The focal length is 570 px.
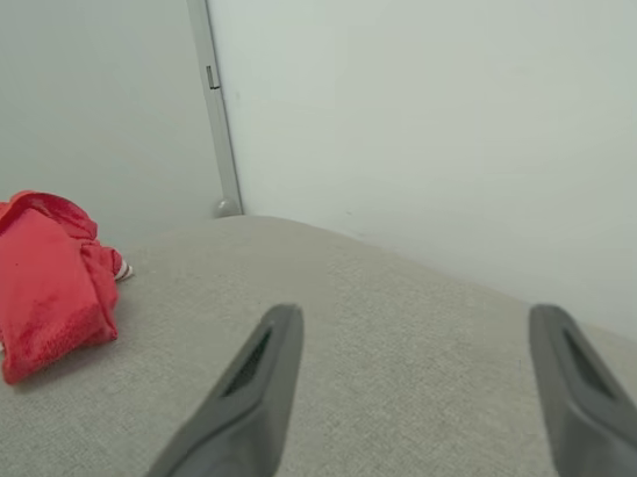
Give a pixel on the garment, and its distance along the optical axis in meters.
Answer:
[19, 284], 0.403 meters

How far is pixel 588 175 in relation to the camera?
21.32 inches

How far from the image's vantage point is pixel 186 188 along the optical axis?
997mm

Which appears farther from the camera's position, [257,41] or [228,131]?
[228,131]

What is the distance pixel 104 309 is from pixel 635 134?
472 mm

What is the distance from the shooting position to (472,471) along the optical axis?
0.28 metres

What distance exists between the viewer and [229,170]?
1040 mm

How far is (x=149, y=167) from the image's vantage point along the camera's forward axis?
3.100ft

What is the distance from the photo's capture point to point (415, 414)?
0.32m

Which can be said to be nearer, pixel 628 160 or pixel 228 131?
pixel 628 160

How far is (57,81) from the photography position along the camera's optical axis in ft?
2.73

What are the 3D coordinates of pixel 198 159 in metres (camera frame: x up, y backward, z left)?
(0.130, -0.997, 0.196)

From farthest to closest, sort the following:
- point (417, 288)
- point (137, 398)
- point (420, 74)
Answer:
point (420, 74), point (417, 288), point (137, 398)

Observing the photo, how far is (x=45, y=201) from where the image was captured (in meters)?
0.54

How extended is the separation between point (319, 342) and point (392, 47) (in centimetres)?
42.8

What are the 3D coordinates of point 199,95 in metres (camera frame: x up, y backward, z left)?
(0.227, -0.967, 0.186)

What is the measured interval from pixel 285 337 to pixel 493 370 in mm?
295

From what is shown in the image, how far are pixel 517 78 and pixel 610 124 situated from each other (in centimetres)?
11.0
